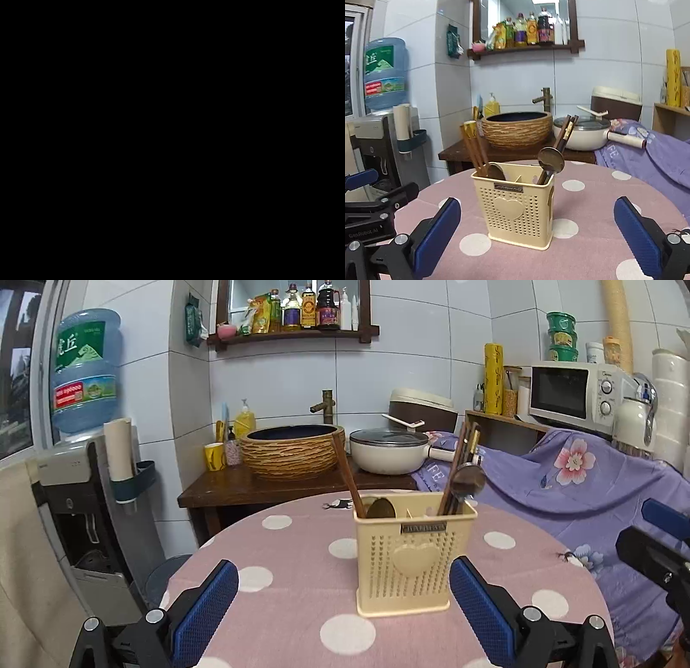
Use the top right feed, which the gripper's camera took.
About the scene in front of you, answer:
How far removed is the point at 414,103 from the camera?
3.332 feet

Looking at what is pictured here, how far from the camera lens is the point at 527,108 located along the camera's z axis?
1.289m

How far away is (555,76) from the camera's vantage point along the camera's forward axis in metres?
1.186

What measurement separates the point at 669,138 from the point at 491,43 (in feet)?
3.772

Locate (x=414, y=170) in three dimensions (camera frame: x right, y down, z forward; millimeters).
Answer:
(-603, 174, 995)

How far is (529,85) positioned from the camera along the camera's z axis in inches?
48.88

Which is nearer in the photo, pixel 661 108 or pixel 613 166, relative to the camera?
pixel 613 166

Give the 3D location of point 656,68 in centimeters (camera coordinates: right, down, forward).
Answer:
(92.9, -49.8, 99.3)

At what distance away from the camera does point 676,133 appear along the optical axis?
999 millimetres

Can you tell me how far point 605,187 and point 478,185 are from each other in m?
0.393

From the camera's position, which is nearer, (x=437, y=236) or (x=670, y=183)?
(x=437, y=236)

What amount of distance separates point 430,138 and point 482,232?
2.660ft

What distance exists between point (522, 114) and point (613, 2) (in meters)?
1.019

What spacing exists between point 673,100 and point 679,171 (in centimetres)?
59.5

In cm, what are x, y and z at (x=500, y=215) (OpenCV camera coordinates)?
(-3.5, 14.4, 34.7)

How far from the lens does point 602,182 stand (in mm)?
561

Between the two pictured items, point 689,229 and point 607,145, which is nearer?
point 689,229

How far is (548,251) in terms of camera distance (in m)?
0.327

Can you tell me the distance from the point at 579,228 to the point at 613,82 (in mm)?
1042

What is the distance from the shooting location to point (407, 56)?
947mm

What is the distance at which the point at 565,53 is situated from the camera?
44.52 inches

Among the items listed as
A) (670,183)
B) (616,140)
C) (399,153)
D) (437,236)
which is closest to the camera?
(437,236)

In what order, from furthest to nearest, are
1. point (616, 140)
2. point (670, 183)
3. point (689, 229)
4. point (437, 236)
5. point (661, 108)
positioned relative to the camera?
point (661, 108) → point (616, 140) → point (670, 183) → point (689, 229) → point (437, 236)
